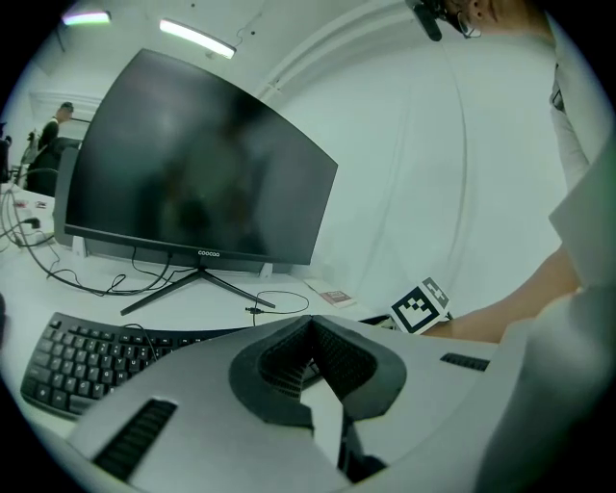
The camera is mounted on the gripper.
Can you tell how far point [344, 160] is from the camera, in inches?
About 30.0 in
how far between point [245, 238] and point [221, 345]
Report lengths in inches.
About 11.0 in
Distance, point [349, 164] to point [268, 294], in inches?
About 30.0 in
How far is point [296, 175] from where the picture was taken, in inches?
About 14.0 in
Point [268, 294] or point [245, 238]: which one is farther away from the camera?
Point [268, 294]
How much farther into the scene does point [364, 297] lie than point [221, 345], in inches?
About 19.7 in
